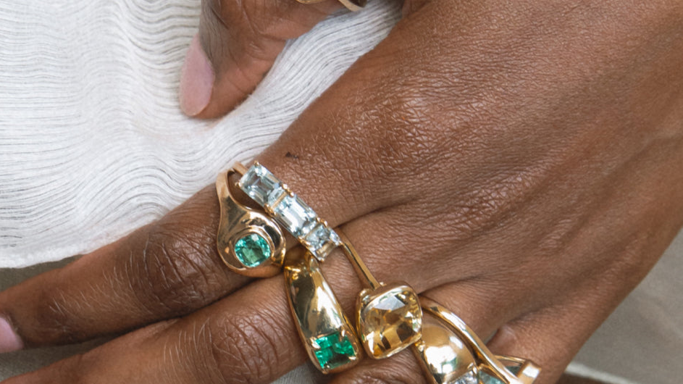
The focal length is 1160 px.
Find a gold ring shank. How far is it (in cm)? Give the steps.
Location: (319, 314)
Edge pixels: (290, 249), (342, 369)
Size in pixels = √((342 − 290)² + (369 − 249)²) = 131 px
Real size ≈ 2.3 cm
Depth = focal length × real size ÷ size in pixels = 1160 × 2.3 ÷ 131 = 20.4 cm
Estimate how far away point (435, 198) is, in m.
0.206
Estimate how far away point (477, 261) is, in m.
0.217
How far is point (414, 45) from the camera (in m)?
0.199
